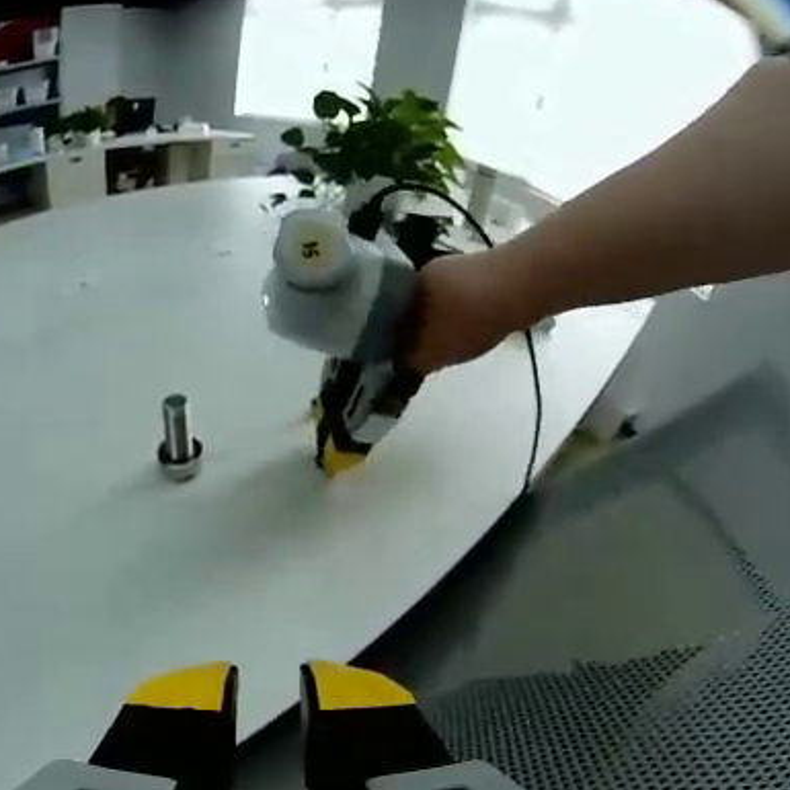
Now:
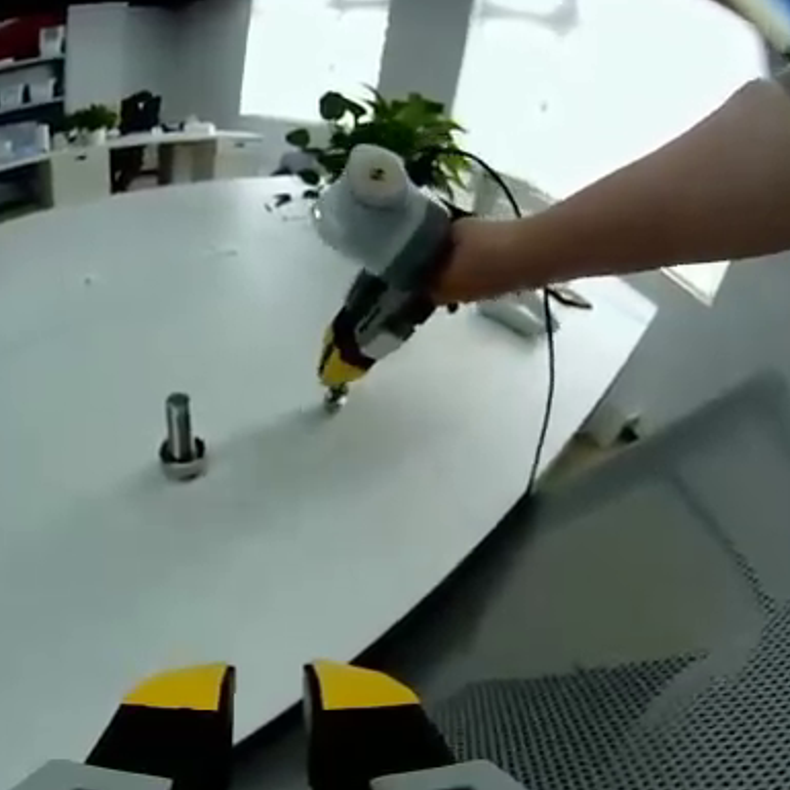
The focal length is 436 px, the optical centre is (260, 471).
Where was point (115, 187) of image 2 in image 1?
[111, 189]
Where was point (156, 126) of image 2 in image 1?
[151, 127]
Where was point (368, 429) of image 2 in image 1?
hidden
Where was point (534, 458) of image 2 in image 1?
[529, 458]
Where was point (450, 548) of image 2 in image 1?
[447, 548]
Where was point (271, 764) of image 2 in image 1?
[274, 764]
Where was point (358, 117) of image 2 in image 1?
[352, 116]
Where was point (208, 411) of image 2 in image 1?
[203, 413]
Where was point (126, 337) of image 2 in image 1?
[122, 340]
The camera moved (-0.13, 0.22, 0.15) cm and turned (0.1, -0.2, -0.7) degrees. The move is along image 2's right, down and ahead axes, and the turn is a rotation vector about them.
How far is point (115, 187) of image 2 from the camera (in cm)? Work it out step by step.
In image 1: (111, 189)
Lens distortion: too large to triangulate
Depth ≈ 317.8 cm
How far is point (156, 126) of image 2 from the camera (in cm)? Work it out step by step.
In image 1: (151, 127)
Lens distortion: too large to triangulate
Depth ≈ 276.2 cm
